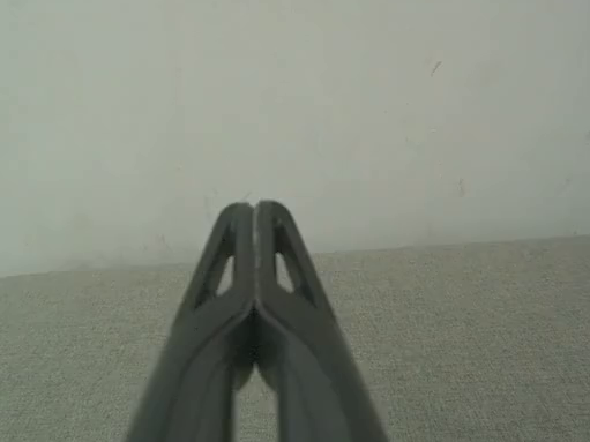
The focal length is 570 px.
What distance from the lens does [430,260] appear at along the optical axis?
0.426m

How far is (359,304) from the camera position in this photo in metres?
0.392

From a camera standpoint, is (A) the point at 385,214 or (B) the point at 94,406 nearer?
(B) the point at 94,406

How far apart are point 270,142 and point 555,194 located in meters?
0.275

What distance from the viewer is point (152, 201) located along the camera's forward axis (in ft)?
1.733

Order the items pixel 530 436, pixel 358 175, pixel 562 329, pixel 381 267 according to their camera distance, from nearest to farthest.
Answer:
pixel 530 436, pixel 562 329, pixel 381 267, pixel 358 175

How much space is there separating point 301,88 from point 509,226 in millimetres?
248

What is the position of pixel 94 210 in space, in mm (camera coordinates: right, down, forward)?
(-189, -10, 534)

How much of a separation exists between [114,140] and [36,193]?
98mm

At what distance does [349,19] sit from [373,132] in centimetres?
10.3

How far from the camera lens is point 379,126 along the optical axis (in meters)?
0.498

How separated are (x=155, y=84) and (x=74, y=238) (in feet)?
0.595

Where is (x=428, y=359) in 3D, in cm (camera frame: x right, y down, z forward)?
(7.5, 7.6, 33.5)

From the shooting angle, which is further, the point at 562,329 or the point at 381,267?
the point at 381,267

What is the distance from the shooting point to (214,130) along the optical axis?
0.493 meters

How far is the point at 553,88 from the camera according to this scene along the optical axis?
0.489 metres

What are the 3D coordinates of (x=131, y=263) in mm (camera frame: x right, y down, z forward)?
(-160, 41, 564)

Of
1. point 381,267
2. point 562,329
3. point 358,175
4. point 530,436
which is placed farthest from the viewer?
point 358,175

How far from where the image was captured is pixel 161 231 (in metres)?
0.546

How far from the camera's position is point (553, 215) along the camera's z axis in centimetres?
55.9

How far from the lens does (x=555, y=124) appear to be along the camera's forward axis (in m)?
0.507

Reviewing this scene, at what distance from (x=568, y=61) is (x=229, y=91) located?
0.291m

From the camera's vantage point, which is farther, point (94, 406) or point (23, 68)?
point (23, 68)
